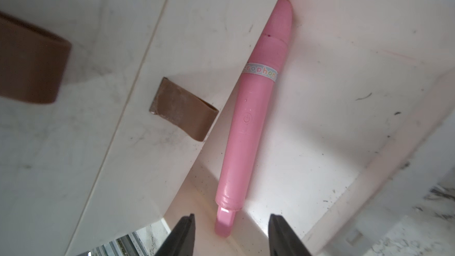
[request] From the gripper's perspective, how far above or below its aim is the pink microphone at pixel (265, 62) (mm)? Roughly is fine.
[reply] In the eye-in-hand camera, the up/down gap between the gripper's aim and the pink microphone is 67 mm up.
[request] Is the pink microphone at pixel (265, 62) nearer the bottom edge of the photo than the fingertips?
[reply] No.
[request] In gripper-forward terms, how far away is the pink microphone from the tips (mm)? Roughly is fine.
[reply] Moving straight along its axis, the tool tip reaches the level of the pink microphone after 109 mm.
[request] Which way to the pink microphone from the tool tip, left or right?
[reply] With the gripper as reference, the pink microphone sits to the right.
